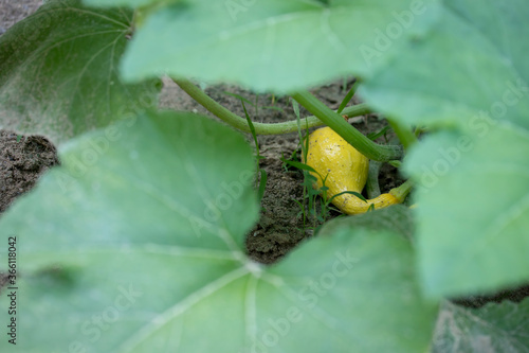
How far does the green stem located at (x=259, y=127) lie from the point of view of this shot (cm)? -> 98.8 cm
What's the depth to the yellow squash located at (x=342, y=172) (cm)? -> 99.6 cm
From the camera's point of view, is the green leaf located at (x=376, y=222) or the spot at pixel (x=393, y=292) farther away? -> the green leaf located at (x=376, y=222)
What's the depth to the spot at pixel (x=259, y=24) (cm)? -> 64.2 cm
